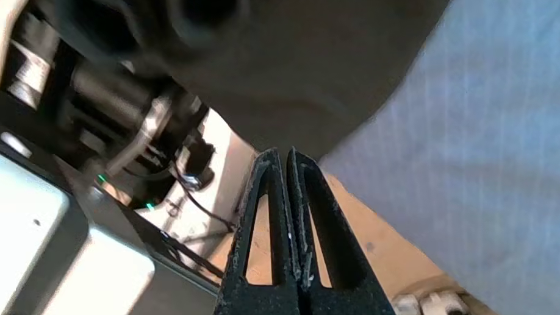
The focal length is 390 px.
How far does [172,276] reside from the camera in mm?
284

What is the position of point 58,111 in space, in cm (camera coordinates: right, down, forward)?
(-37.0, -7.7, 62.8)

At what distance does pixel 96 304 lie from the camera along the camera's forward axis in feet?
0.928

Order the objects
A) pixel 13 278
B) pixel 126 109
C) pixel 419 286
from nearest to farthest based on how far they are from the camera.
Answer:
pixel 13 278
pixel 126 109
pixel 419 286

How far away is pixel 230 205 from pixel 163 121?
0.582 ft

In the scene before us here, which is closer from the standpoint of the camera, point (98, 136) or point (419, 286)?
point (98, 136)

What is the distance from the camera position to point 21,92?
61.9cm

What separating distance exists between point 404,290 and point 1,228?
34.61 inches

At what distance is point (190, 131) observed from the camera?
67.4cm

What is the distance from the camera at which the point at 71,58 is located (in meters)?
0.594

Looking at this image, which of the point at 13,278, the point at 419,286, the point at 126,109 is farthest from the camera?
the point at 419,286

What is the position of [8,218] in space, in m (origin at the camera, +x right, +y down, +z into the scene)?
(-0.196, 0.044, 0.267)

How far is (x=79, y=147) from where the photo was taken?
387 millimetres

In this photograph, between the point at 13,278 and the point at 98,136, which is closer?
the point at 13,278

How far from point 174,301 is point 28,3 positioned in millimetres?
490

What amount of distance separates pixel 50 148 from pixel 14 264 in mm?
118

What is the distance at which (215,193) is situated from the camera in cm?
62.0

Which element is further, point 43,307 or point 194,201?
point 194,201

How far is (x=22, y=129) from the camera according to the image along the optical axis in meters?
0.350

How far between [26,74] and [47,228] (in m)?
0.449

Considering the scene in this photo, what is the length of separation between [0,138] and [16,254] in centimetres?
9.1

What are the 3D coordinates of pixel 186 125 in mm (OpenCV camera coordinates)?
(-162, -54, 666)

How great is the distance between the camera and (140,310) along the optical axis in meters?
0.288
